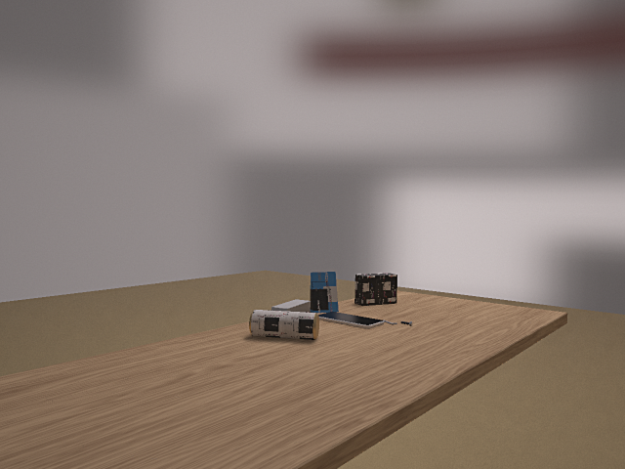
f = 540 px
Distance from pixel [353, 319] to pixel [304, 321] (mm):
215 millimeters
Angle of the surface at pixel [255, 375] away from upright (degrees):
90 deg
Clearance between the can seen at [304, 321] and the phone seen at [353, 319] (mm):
125 millimeters
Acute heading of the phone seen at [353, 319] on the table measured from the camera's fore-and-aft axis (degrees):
51 deg
